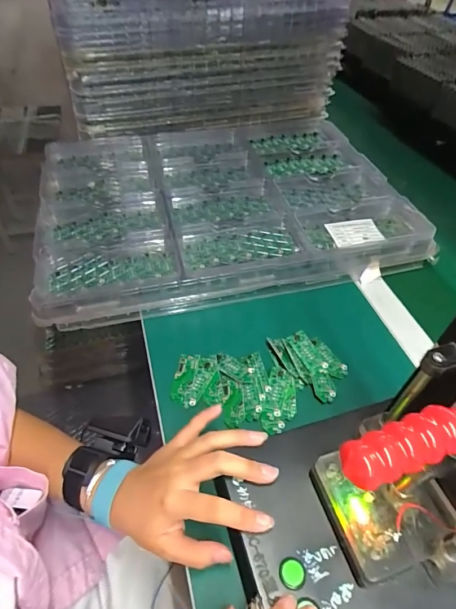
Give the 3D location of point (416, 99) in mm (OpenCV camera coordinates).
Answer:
(428, -465, 849)

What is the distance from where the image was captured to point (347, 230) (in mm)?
557

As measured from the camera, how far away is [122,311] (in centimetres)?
46.4

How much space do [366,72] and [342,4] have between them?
372 mm

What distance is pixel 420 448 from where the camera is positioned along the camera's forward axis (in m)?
0.15

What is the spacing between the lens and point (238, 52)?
2.346 feet

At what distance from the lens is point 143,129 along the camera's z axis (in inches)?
29.89

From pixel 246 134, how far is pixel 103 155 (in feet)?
0.91

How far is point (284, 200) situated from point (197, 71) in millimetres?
347

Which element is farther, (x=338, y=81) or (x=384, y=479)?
(x=338, y=81)

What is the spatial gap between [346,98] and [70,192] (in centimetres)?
84.8

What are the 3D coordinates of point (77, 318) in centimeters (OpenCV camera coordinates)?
(-18.4, 1.8, 45.6)

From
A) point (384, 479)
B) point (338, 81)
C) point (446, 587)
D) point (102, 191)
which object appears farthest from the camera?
point (338, 81)

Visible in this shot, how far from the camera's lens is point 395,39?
101.4cm

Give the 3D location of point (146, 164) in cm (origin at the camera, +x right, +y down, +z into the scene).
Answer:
(-14.3, -24.5, 65.7)

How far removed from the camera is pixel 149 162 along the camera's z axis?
665 mm

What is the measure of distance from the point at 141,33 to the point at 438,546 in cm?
79.8

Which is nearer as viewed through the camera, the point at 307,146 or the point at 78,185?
the point at 78,185

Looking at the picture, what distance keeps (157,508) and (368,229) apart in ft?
1.53

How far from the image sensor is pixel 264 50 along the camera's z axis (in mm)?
735

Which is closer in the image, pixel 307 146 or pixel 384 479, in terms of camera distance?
pixel 384 479

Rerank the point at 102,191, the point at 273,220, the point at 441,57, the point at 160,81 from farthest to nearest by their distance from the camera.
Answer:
the point at 441,57 > the point at 160,81 > the point at 102,191 > the point at 273,220

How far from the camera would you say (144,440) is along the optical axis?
0.39m
